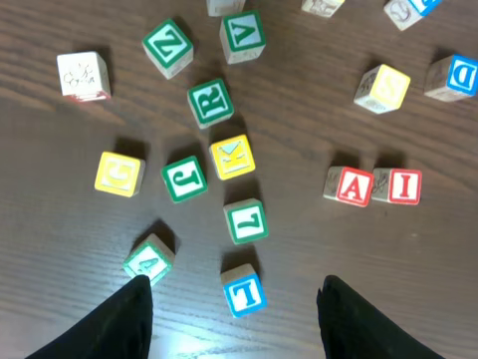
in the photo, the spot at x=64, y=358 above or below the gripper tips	below
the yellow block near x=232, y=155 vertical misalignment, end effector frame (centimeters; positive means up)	-2.5
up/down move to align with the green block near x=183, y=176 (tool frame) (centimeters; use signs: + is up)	-3.8
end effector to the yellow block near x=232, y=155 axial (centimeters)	17.3
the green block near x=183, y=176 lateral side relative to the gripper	left
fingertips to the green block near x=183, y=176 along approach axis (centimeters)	16.2
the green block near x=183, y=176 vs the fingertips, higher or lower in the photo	higher
